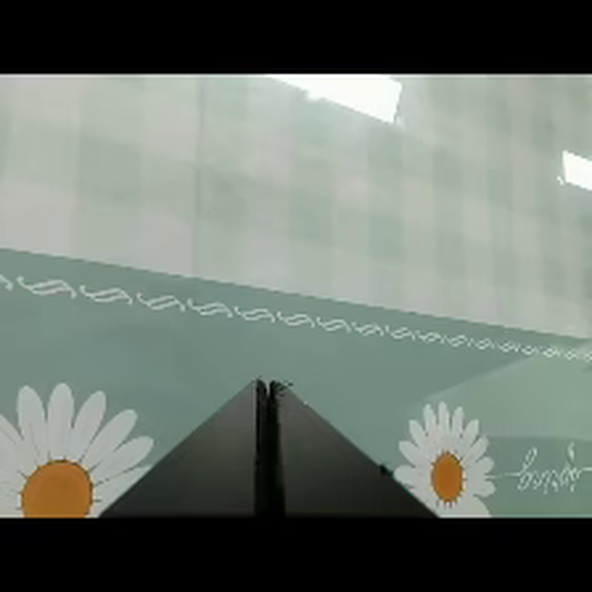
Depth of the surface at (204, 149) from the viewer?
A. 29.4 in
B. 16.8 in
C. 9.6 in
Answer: B. 16.8 in
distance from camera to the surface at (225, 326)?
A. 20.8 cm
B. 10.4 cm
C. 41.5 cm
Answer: C. 41.5 cm
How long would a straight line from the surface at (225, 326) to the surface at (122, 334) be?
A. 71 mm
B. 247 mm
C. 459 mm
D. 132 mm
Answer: A. 71 mm
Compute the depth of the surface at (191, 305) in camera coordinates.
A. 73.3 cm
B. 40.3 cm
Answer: B. 40.3 cm
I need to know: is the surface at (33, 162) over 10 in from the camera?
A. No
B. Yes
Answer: B. Yes
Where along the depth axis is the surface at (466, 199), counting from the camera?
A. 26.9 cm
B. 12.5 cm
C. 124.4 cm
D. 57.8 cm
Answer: D. 57.8 cm
